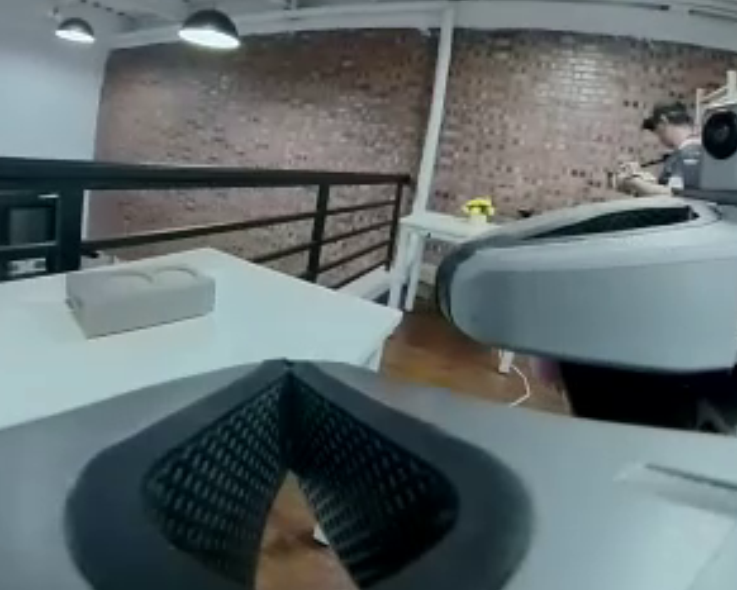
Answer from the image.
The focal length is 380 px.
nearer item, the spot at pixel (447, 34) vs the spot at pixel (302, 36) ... spot at pixel (447, 34)
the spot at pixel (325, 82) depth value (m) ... 3.31
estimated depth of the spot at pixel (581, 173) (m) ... 2.82
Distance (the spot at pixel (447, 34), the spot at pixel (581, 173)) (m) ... 1.55
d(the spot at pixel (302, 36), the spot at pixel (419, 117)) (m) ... 1.53
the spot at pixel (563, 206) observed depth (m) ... 2.94
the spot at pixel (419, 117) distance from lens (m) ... 3.13
